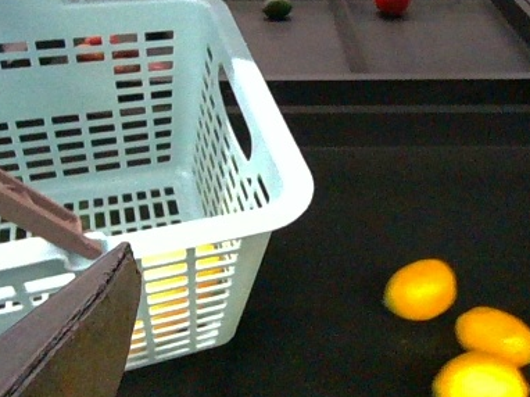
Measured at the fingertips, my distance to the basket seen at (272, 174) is 9.7 inches.
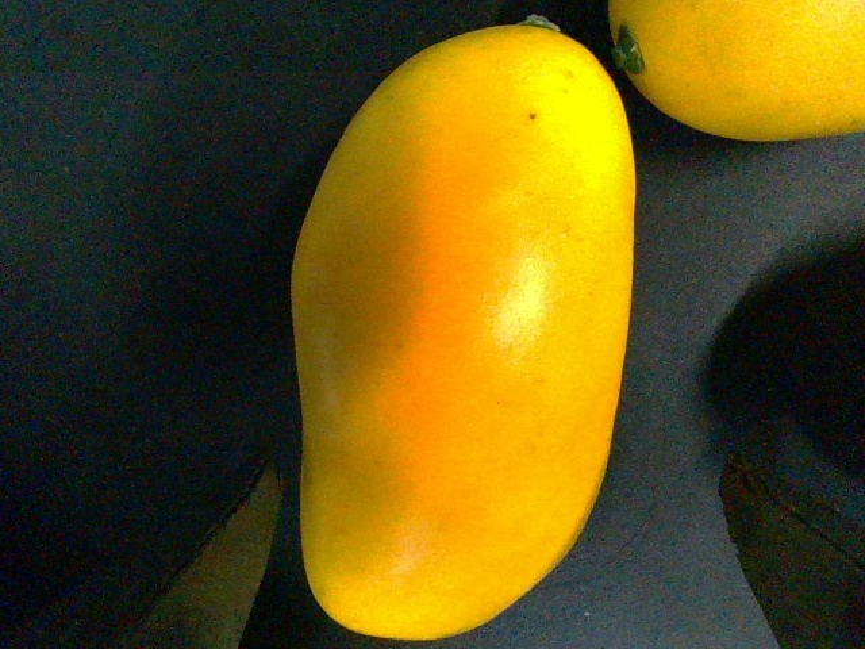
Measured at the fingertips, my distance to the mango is 1.3 inches.
